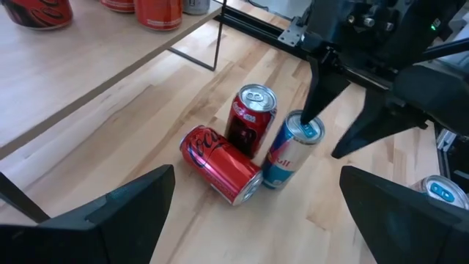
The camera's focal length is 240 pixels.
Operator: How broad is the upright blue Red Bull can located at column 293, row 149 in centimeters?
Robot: 4.8
